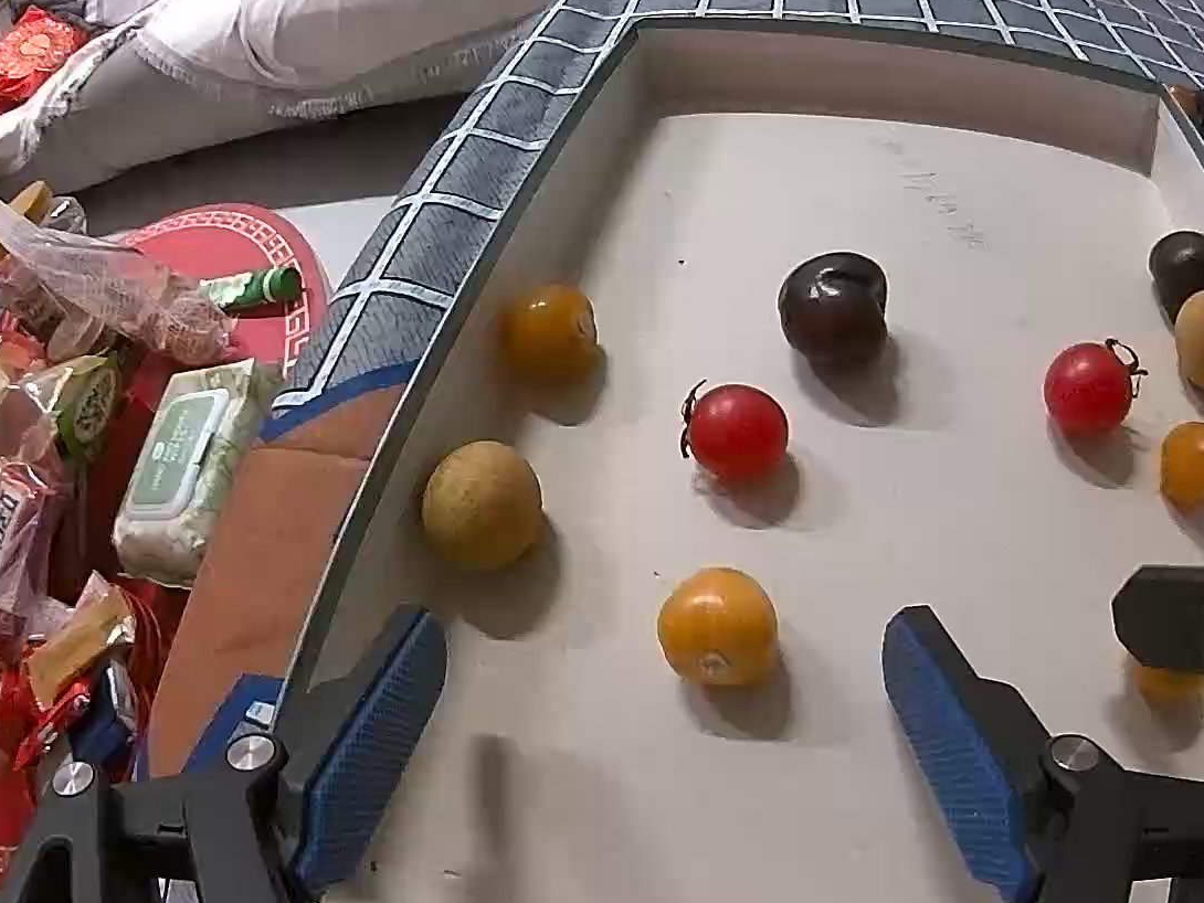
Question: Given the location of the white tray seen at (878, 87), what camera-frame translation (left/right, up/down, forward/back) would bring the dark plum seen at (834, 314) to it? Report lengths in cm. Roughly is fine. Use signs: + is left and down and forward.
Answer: [-4, -10, +7]

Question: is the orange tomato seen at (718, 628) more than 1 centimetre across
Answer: yes

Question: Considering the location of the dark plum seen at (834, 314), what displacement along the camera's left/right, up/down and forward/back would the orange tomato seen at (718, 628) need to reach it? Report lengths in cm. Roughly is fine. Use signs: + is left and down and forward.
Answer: [-3, -6, +3]

